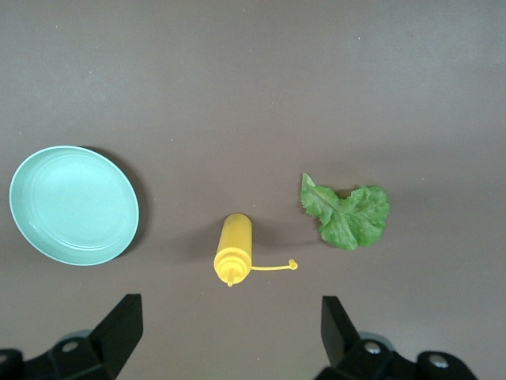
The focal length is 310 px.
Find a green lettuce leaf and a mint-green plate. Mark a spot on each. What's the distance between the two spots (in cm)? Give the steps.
Green lettuce leaf: pixel (352, 221), depth ≈ 50.6 cm
Mint-green plate: pixel (74, 206), depth ≈ 49.6 cm
Difference in the image plane ≈ 45.6 cm
Depth difference = 50.6 - 49.6 = 1.0 cm
Straight-line distance = √(difference in the image plane² + depth difference²) = √(45.6² + 1.0²) = 45.6 cm
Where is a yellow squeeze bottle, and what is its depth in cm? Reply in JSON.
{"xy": [232, 260], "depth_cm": 37.1}
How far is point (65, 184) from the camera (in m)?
0.485
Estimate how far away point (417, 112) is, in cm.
47.2
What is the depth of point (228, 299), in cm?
55.6
